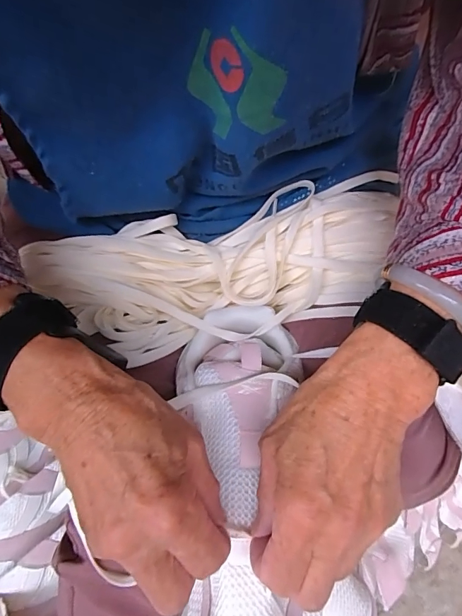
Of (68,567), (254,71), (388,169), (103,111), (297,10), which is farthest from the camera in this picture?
(388,169)

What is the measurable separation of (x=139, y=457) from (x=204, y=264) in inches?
7.14

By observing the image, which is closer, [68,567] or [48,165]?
[48,165]

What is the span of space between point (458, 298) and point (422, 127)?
13.1 centimetres

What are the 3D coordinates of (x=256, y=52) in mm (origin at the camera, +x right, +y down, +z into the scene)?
(12, -127, 197)

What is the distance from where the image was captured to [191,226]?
33.8 centimetres

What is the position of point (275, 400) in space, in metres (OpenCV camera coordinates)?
(0.030, 0.063, 0.273)

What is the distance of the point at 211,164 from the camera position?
0.941 feet

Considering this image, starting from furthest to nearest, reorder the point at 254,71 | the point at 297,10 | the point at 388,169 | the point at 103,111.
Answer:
the point at 388,169 → the point at 103,111 → the point at 254,71 → the point at 297,10

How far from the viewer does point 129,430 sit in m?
0.193

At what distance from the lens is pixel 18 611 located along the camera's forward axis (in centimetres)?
40.7

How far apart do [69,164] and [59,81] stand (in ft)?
0.182

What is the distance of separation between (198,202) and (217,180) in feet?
0.109

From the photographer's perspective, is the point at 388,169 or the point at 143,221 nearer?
the point at 143,221

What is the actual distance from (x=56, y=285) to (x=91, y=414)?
0.148m

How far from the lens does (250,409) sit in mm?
272

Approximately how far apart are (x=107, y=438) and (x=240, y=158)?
0.187 m

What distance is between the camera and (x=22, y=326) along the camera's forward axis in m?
0.206

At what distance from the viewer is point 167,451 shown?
19.3 cm

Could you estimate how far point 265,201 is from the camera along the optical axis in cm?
33.2

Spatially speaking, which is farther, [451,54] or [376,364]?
[451,54]

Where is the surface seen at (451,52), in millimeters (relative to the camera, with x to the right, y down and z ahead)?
(137, -159, 247)

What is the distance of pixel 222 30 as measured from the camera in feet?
0.664
